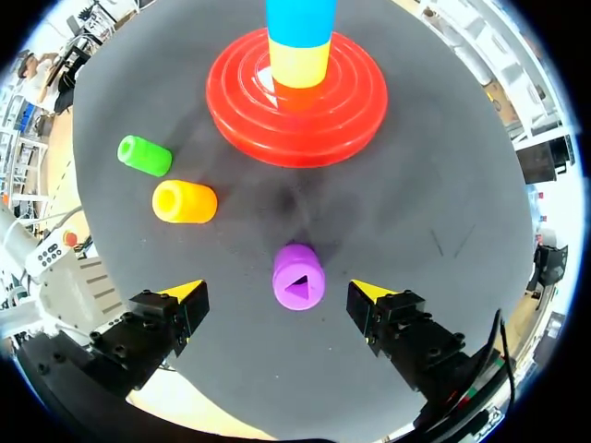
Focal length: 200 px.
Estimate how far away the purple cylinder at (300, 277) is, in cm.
10.9
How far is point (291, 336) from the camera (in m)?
0.156
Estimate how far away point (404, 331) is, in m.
0.053
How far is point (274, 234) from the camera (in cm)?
15.8
